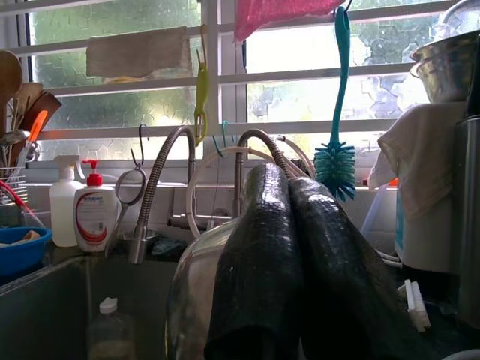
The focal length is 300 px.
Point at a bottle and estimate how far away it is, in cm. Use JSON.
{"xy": [97, 205], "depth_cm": 60.6}
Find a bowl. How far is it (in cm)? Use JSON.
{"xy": [17, 258], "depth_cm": 48.7}
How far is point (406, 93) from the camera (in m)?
0.595
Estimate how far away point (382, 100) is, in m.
0.609
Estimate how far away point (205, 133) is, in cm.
59.8
